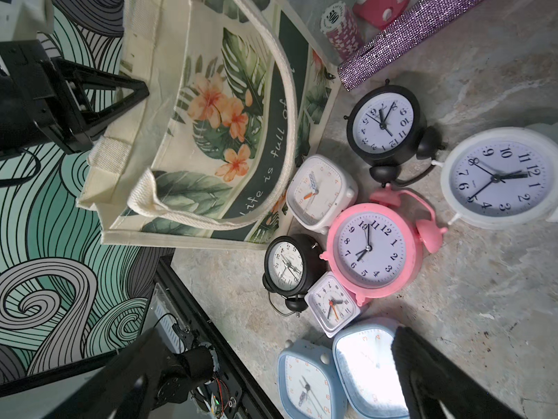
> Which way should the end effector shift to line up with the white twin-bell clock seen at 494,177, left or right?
right
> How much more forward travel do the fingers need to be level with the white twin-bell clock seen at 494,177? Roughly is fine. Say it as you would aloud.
one hundred forty-eight millimetres
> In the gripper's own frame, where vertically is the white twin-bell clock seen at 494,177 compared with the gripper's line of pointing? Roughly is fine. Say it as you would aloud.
up by twelve millimetres
